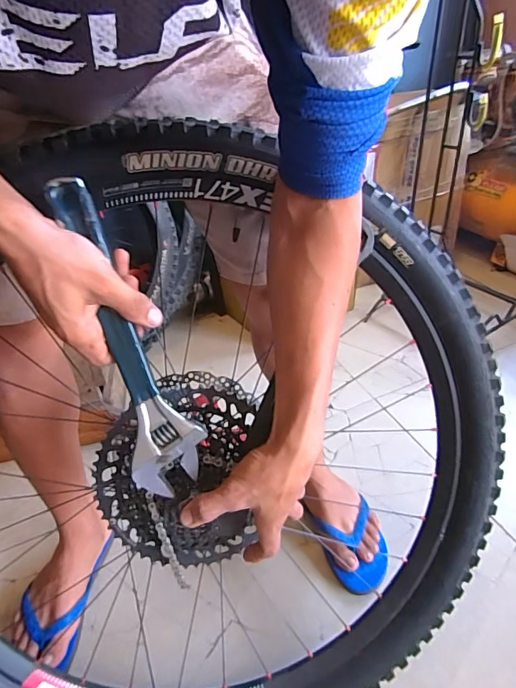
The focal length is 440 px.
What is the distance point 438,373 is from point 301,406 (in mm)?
223

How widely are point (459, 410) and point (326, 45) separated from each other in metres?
0.409

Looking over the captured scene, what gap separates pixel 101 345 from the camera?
382 millimetres

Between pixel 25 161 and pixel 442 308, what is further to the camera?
pixel 442 308

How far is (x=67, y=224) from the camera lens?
36.8cm

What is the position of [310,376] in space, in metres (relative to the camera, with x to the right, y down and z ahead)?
(0.046, 0.028, 0.377)

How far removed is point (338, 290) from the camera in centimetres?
37.7

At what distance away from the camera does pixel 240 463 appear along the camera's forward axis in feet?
1.282

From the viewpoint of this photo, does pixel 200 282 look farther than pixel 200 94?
Yes

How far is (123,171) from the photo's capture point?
0.426 m

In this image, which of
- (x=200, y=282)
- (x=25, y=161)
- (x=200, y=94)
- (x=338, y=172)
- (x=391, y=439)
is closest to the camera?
(x=338, y=172)

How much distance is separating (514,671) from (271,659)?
323mm

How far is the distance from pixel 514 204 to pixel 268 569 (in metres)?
1.206

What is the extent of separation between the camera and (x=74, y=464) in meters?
0.646

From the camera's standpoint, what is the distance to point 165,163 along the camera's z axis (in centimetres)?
42.5

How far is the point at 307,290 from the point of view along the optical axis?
374 mm

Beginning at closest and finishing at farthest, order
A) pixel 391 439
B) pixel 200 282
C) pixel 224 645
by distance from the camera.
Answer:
1. pixel 224 645
2. pixel 391 439
3. pixel 200 282

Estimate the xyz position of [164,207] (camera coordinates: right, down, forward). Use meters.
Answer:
(-0.235, -0.342, 1.098)

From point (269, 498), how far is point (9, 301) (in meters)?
0.357

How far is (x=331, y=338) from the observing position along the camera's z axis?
1.254 feet

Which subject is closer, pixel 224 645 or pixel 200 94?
pixel 200 94

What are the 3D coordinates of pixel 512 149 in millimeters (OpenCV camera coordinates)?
(783, -599, 1348)

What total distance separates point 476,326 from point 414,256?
0.352 feet
